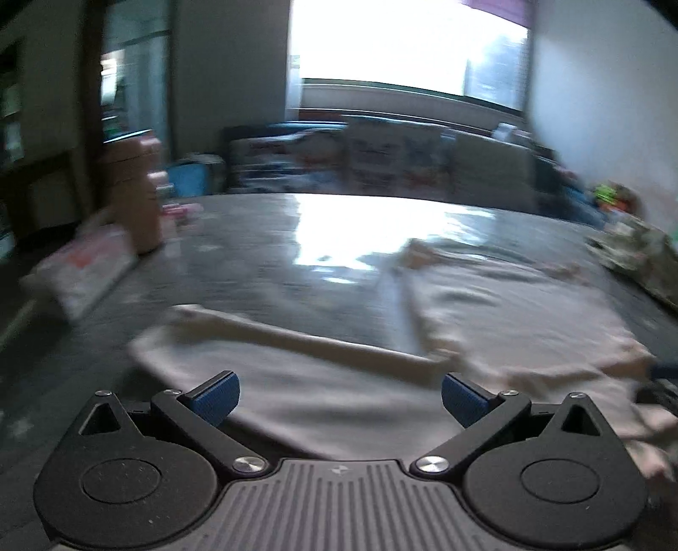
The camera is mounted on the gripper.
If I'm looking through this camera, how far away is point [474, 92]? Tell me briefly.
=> 2.26 m, roughly.
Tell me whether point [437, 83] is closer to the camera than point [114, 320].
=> no
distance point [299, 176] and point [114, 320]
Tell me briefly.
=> Around 1.48 m.
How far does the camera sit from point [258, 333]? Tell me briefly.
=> Roughly 0.24 m.
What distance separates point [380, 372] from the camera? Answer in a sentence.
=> The depth is 0.22 m.
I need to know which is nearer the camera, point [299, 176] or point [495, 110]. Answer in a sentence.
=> Pretty sure it's point [299, 176].
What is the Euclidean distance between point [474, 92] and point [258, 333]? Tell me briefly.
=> Roughly 3.07 m.
